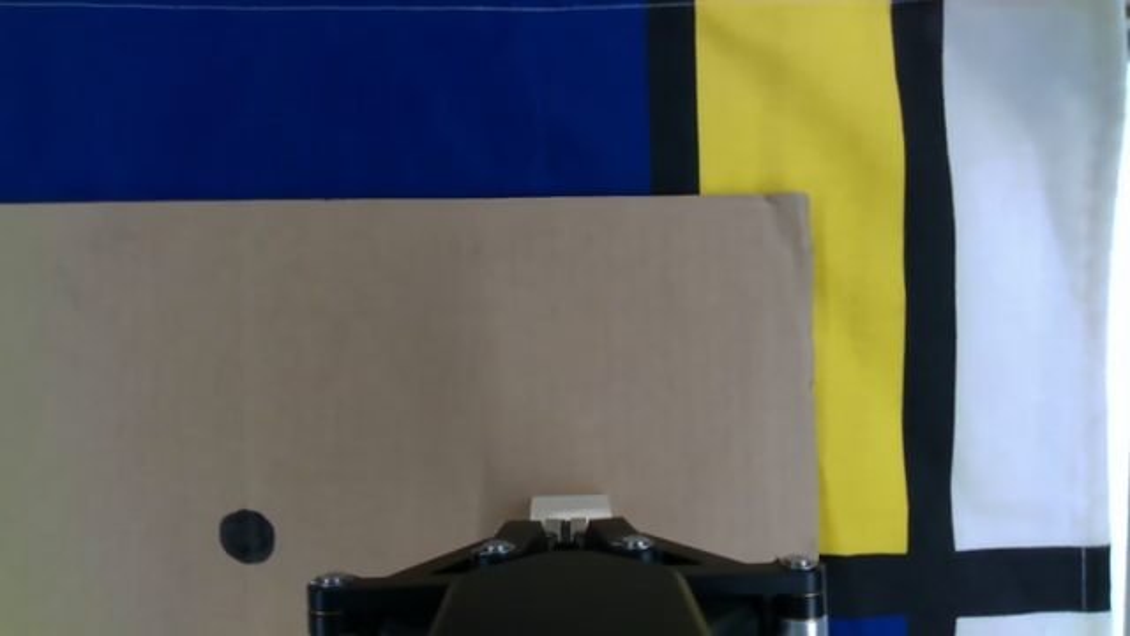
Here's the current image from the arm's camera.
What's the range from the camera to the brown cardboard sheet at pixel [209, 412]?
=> 32.3 centimetres
